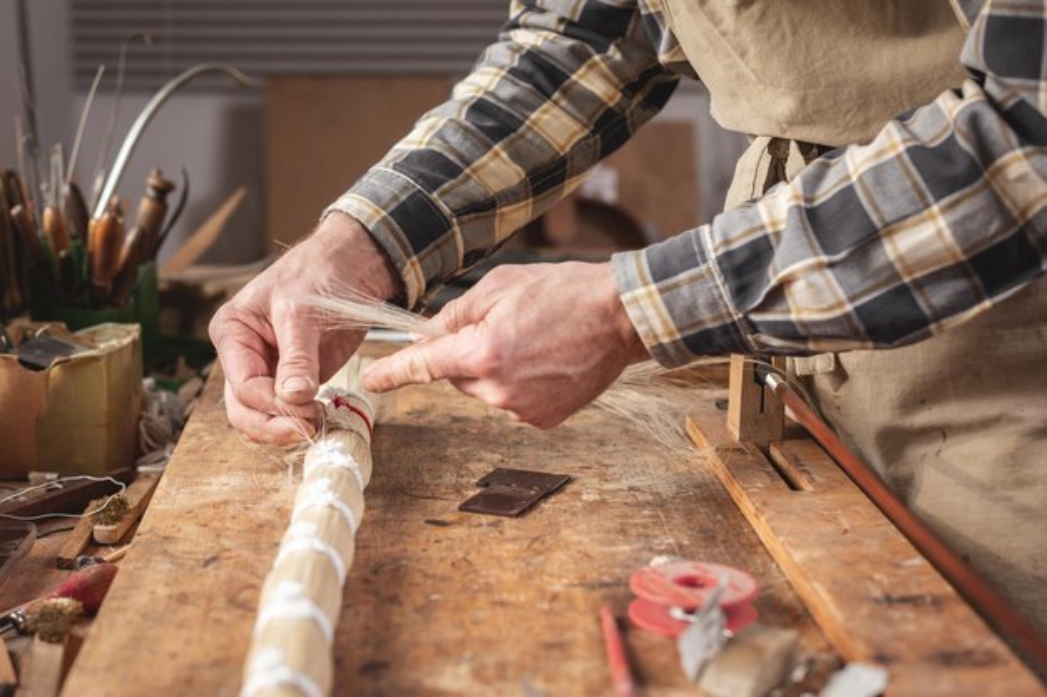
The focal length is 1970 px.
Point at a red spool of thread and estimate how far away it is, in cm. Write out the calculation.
Pixel: (689, 595)
Opposite edges: (629, 604), (758, 592)
Apparent span = √((758 − 629)² + (604 − 592)²) = 130 px
True span ≈ 7.4 cm
Distance = focal length × true span ÷ apparent span = 1970 × 7.4 ÷ 130 = 112.1 cm
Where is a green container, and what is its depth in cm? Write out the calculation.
Pixel: (122, 315)
Opposite edges: (30, 306), (159, 311)
Apparent span = √((159 − 30)² + (311 − 306)²) = 129 px
True span ≈ 11.9 cm
Distance = focal length × true span ÷ apparent span = 1970 × 11.9 ÷ 129 = 181.7 cm
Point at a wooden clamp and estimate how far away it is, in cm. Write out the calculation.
Pixel: (753, 405)
Opposite edges: (743, 356), (763, 450)
Apparent span = √((763 − 743)² + (450 − 356)²) = 96 px
True span ≈ 6.7 cm
Distance = focal length × true span ÷ apparent span = 1970 × 6.7 ÷ 96 = 137.5 cm
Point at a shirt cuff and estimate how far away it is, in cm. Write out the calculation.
Pixel: (679, 300)
Opposite edges: (643, 249), (718, 353)
Apparent span = √((718 − 643)² + (353 − 249)²) = 128 px
True span ≈ 7.8 cm
Distance = focal length × true span ÷ apparent span = 1970 × 7.8 ÷ 128 = 120.0 cm
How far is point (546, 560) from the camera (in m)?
1.20
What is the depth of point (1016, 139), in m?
1.12
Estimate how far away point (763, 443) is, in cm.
138.1
